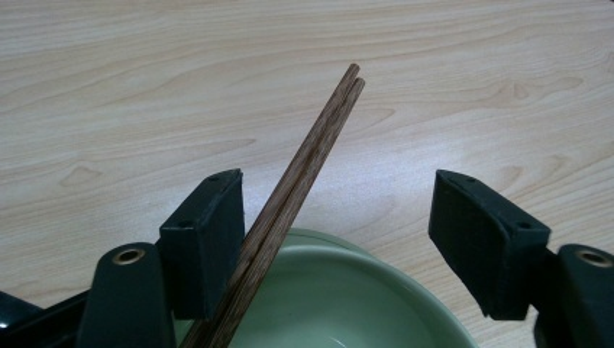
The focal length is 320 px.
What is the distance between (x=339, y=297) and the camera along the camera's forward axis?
12.1cm

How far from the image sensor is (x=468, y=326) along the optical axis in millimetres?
164

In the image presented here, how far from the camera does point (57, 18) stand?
229 millimetres

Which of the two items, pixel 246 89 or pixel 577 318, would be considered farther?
pixel 246 89

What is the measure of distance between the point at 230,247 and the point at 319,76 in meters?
0.171

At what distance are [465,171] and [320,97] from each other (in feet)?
0.354

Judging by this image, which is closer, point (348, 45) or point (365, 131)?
point (365, 131)

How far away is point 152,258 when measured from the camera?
6.5cm

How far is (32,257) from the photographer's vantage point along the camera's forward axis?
16.1 centimetres

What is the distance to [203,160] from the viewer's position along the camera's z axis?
0.629 ft

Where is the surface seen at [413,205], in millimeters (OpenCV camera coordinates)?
(64, 19, 191)

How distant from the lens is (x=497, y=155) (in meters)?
0.211

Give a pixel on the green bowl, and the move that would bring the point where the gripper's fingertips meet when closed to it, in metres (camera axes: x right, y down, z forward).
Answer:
(341,297), offset (0.003, 0.040, 0.008)

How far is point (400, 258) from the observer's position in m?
0.177

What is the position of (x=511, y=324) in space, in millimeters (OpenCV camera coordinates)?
(109, 80, 166)

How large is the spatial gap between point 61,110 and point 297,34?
0.169m

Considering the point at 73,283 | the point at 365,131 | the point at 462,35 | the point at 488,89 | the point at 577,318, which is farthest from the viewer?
the point at 462,35

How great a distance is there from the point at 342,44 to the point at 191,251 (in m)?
0.217
